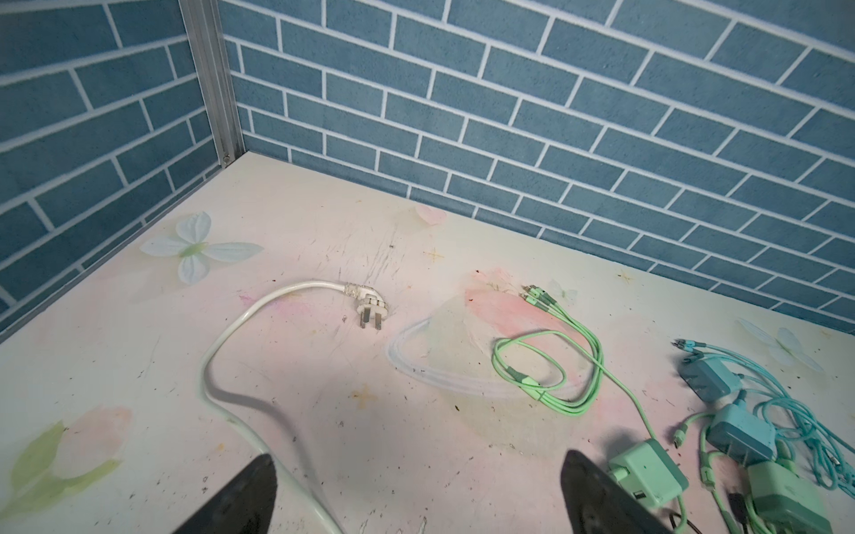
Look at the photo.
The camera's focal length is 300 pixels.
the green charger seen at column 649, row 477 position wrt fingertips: Right by 204 millimeters / down by 160 millimeters / forward by 100 millimeters.
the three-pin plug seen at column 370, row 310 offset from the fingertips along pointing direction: 229 millimeters.
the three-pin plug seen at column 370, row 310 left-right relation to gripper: Left.
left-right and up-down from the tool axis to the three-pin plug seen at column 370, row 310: Left by 47 millimeters / down by 80 millimeters.
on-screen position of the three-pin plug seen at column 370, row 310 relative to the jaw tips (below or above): Above.
